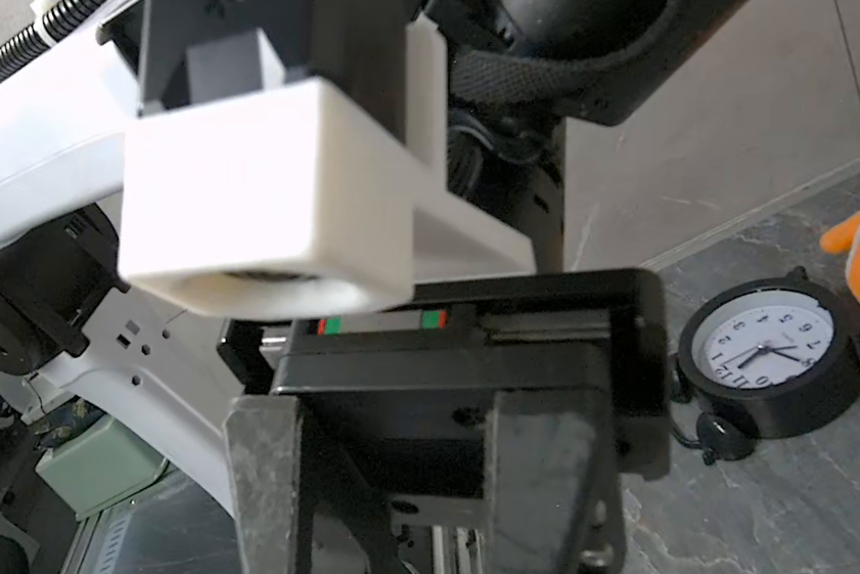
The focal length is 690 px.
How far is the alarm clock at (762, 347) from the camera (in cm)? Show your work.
Actual size: about 10.9 cm
Endpoints: (739, 285), (796, 435)
Size in the image = sqrt((796 - 739)^2 + (435 - 285)^2) = 160 px
Depth = focal length * actual size / size in the image = 690 * 10.9 / 160 = 47.0 cm
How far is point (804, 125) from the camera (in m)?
0.62
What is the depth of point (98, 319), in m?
0.40
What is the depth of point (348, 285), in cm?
9.6
